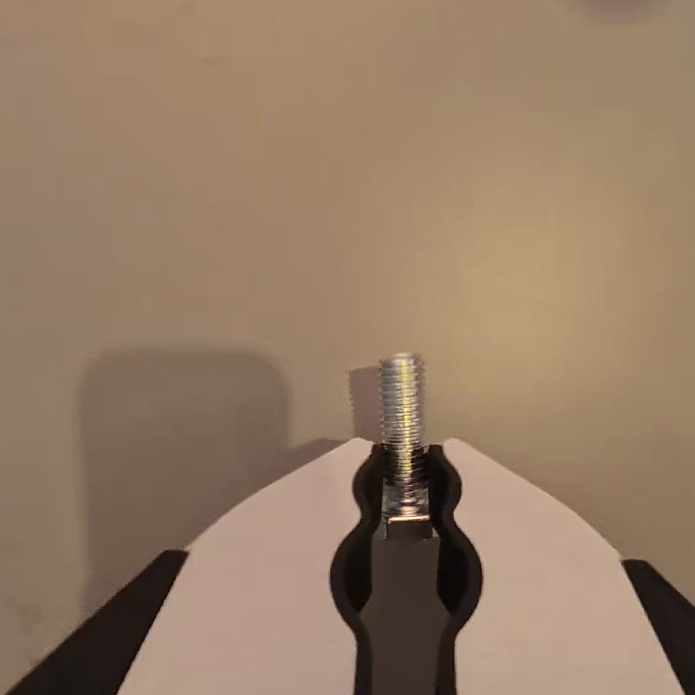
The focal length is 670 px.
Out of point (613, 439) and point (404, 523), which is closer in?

point (404, 523)

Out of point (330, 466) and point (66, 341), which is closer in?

point (330, 466)

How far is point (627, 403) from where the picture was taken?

16.3 centimetres

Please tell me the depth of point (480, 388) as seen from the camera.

16.4 centimetres

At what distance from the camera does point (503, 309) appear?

16.5 centimetres

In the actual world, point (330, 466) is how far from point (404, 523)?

2.6 centimetres

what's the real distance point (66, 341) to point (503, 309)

10.3 centimetres

